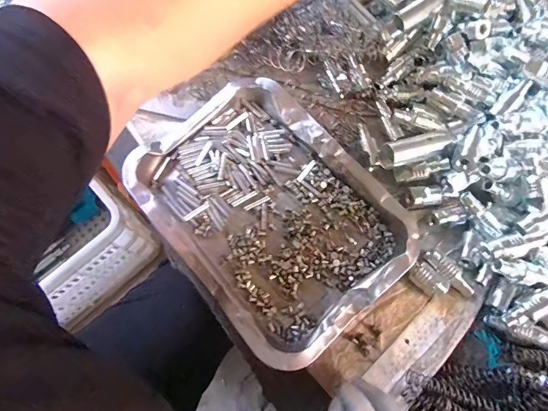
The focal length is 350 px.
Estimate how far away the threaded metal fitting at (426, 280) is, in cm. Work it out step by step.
Edge pixels: (413, 265), (446, 293)
True span ≈ 4.0 cm
Apparent span = √((446 − 413)² + (293 − 265)²) = 43 px
Depth = focal length × true span ÷ apparent span = 350 × 4.0 ÷ 43 = 32.6 cm
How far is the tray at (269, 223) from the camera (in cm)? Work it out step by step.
Edge pixels: (182, 122), (363, 312)
True span ≈ 25.2 cm
Apparent span = √((363 − 182)² + (312 − 122)²) = 262 px
Depth = focal length × true span ÷ apparent span = 350 × 25.2 ÷ 262 = 33.7 cm
